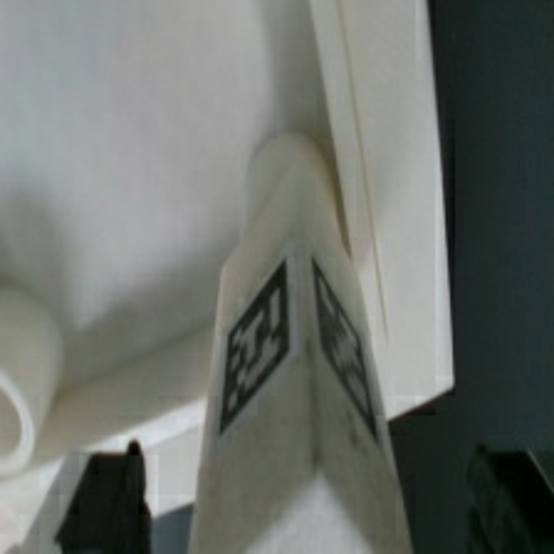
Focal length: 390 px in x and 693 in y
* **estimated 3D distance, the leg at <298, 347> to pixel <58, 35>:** 10 centimetres.
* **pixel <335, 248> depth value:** 11 centimetres.
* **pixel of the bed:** No bed in this image.
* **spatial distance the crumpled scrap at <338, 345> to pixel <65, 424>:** Not found.
